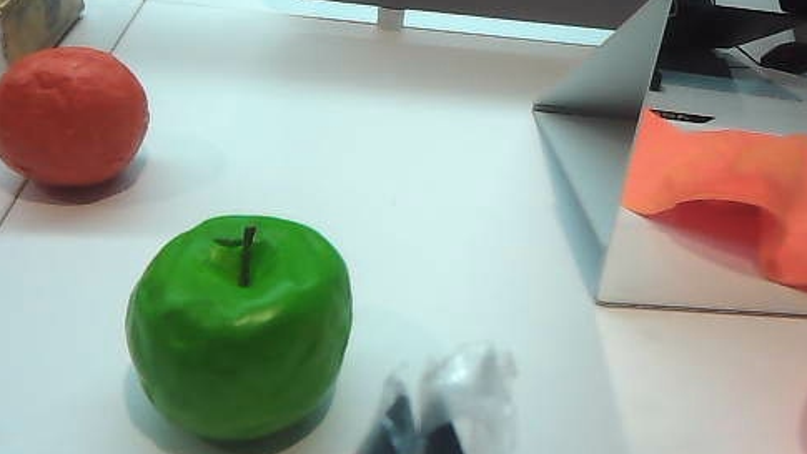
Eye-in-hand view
Pick the item nearer the photo's right edge: the orange-red fruit at (67, 110) or the apple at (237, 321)?
Answer: the apple
Viewed from the camera, which direction does the orange-red fruit at (67, 110) move if it trades places with the apple: right or left?
Answer: right
If the image is covered over from the bottom upward, is the orange-red fruit at (67, 110) hidden before the apple?
Answer: no
